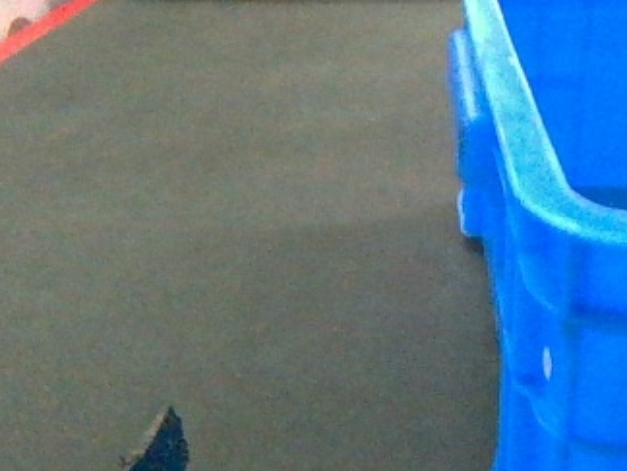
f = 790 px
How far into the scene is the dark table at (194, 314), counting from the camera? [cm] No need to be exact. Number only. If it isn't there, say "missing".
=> 46
